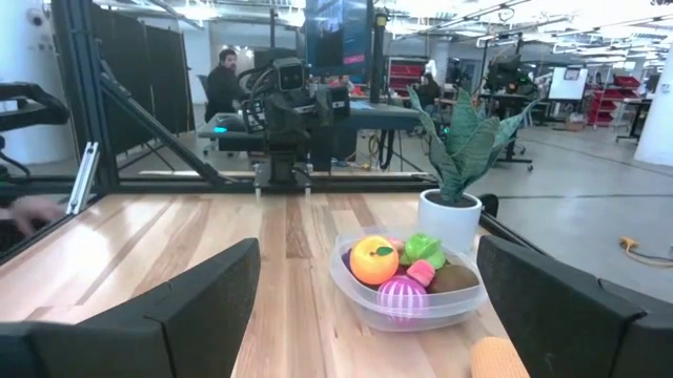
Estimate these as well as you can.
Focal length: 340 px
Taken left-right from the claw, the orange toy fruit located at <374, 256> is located 27 mm right.
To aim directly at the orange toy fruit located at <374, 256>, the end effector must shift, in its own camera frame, down.
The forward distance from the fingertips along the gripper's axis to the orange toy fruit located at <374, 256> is 213 mm.
